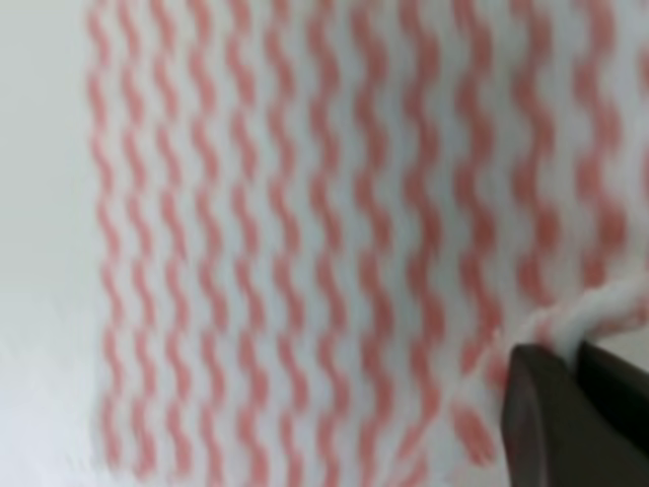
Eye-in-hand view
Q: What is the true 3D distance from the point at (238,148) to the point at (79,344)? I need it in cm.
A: around 9.7 cm
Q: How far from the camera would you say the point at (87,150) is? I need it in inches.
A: around 8.7 in
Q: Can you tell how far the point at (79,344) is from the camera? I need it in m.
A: around 0.227 m
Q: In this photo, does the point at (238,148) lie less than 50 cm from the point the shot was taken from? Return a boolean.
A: true
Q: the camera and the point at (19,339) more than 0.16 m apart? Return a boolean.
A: true
